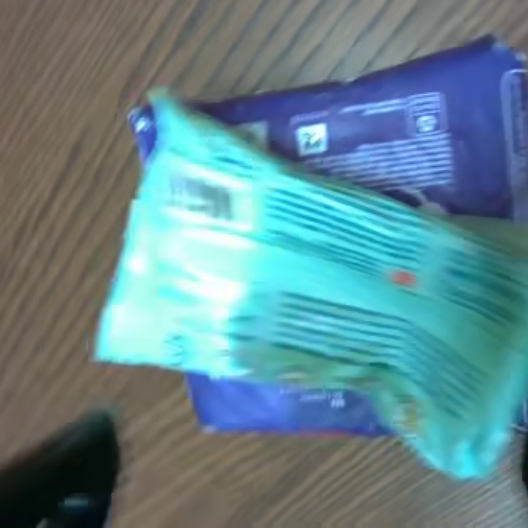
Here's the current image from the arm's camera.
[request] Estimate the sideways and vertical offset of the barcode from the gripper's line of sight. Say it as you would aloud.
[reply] Left three centimetres, up three centimetres.
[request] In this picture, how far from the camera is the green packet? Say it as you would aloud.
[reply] Fourteen centimetres.
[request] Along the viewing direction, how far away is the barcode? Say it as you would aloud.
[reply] Thirteen centimetres.
